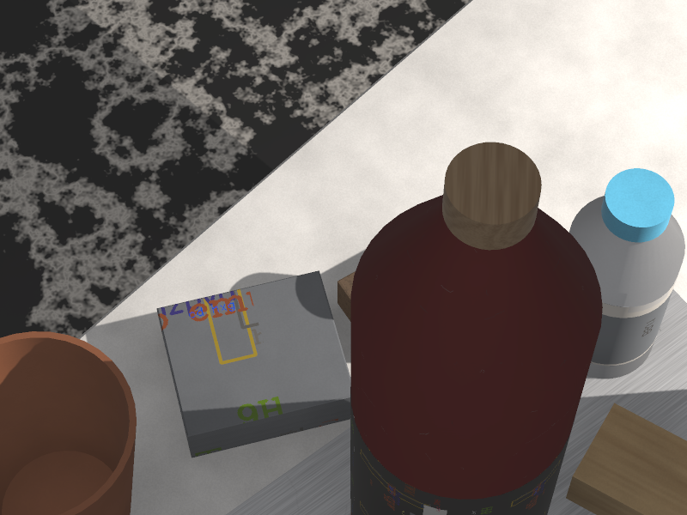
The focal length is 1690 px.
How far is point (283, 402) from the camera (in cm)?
79.7
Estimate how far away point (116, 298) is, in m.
1.66
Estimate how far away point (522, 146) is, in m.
0.90
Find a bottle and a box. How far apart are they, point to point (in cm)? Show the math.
Bottle: at (630, 265), depth ≈ 74.6 cm
Box: at (256, 363), depth ≈ 80.8 cm
Difference in the image plane ≈ 17.5 cm
Depth difference = 80.8 - 74.6 = 6.2 cm
Distance = sqrt(difference in the image plane^2 + depth difference^2) = sqrt(17.5^2 + 6.2^2) = 18.6 cm
